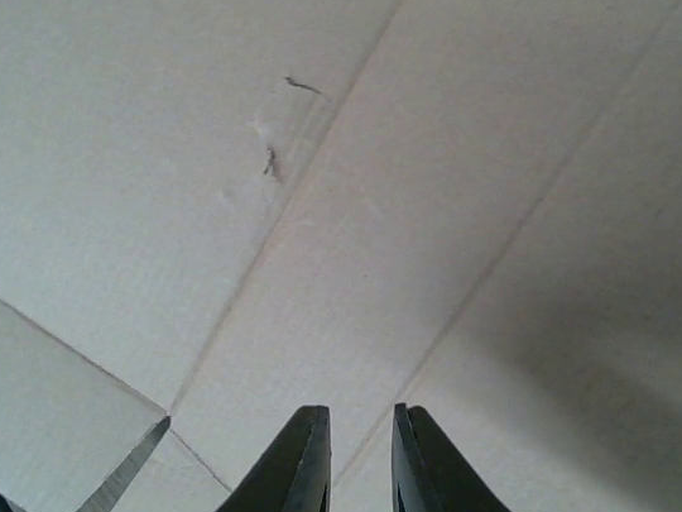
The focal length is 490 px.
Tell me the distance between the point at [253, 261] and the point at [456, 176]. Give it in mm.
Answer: 77 millimetres
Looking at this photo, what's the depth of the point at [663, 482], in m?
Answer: 0.105 metres
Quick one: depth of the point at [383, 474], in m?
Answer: 0.144 metres
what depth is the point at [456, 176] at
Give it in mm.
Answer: 133 millimetres
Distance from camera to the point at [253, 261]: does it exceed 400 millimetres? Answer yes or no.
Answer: no
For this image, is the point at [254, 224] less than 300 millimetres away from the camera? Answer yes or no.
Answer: yes
